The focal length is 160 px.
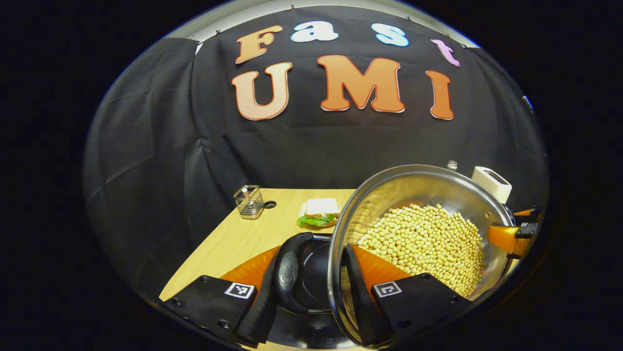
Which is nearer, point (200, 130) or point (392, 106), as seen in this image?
point (392, 106)

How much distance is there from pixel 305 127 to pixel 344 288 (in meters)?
0.639

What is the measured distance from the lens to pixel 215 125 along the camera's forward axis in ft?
2.183

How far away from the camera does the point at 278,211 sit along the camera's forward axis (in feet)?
1.868

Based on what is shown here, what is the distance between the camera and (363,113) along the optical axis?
55.8cm

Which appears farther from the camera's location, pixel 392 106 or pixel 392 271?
pixel 392 106

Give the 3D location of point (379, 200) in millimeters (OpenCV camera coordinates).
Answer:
(85, 32, 189)

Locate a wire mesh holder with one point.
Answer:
[249, 201]

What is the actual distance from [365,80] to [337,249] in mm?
655

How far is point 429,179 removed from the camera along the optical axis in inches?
7.12

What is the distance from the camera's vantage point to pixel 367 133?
1.950 feet

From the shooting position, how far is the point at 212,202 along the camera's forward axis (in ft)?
2.484

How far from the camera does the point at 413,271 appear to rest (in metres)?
0.126

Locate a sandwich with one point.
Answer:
(319,213)

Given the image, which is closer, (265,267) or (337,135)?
(265,267)

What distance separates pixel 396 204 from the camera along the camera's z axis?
0.666 feet

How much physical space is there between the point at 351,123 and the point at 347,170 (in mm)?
232

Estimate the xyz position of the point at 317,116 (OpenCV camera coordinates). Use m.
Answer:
(0.020, -0.281, 0.600)

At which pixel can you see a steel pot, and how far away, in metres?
(390, 187), 0.186 metres

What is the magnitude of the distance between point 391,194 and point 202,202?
2.830 ft
